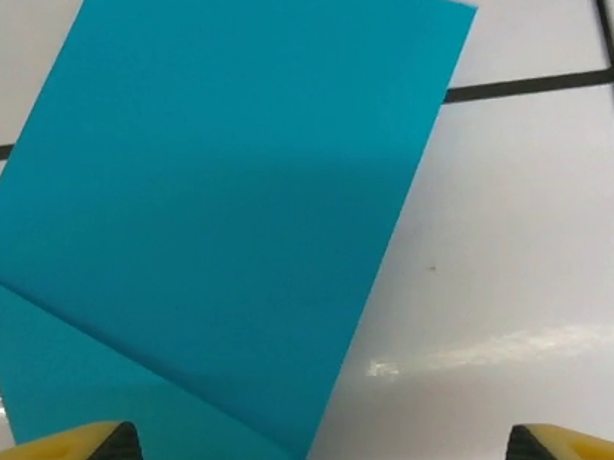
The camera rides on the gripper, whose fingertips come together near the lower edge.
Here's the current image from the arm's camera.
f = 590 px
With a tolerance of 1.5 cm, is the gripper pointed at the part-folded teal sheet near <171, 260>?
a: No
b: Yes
a

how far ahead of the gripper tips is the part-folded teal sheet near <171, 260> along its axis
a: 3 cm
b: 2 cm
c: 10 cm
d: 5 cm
d

